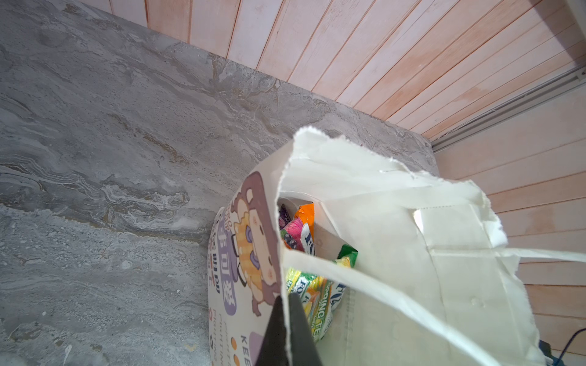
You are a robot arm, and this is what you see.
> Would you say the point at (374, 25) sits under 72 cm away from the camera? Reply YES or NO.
YES
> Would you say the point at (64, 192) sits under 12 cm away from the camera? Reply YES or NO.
NO
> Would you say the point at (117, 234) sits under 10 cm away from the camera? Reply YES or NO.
NO
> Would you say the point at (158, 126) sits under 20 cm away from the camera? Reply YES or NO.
NO
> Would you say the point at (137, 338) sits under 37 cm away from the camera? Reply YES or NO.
YES
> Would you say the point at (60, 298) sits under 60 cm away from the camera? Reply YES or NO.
YES
